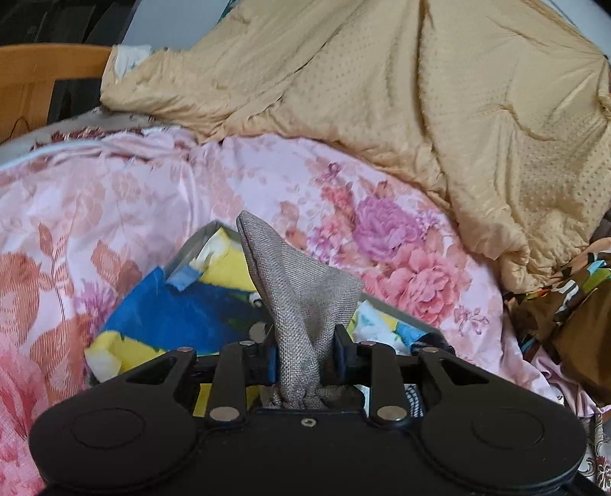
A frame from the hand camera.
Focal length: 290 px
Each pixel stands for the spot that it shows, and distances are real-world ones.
The spot at (298, 163) and the spot at (363, 349) sit about 394 millimetres from each other.
Judging by eye, the spot at (363, 349) is 107 millimetres from the camera.
Going straight from the spot at (231, 90) to the spot at (294, 181) covers 283 millimetres.
When the spot at (185, 121) and the spot at (231, 90) are compared by distance to the camera, the closer is the spot at (185, 121).
